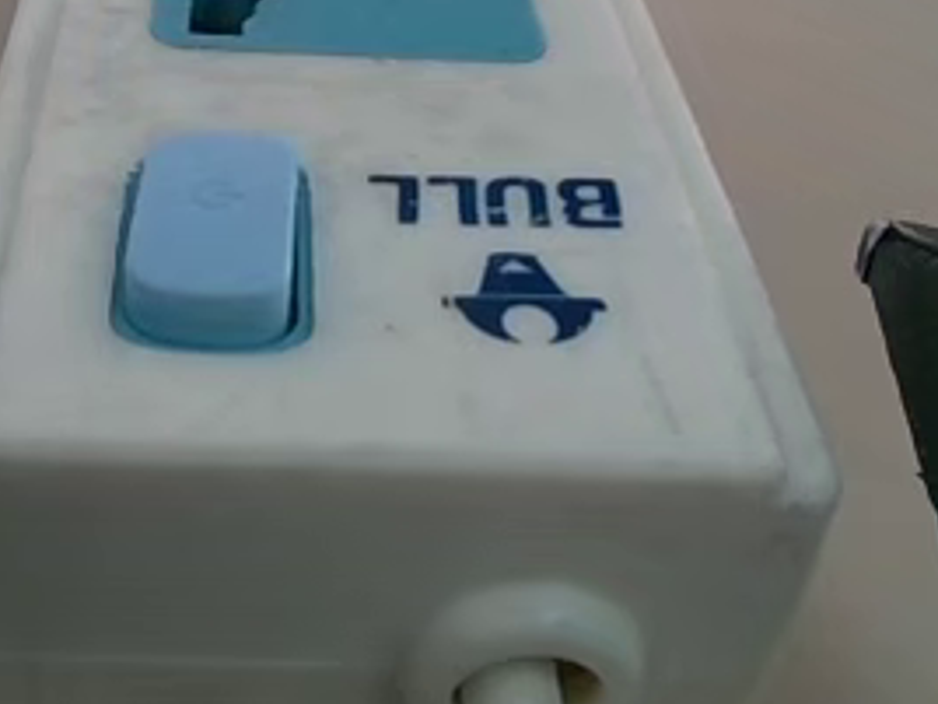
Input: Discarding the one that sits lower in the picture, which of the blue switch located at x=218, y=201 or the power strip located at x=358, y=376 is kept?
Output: the blue switch
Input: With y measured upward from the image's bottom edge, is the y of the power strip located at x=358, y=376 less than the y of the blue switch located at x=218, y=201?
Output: yes
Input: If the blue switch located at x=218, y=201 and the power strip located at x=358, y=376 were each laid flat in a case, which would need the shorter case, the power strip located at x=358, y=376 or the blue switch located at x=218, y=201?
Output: the blue switch
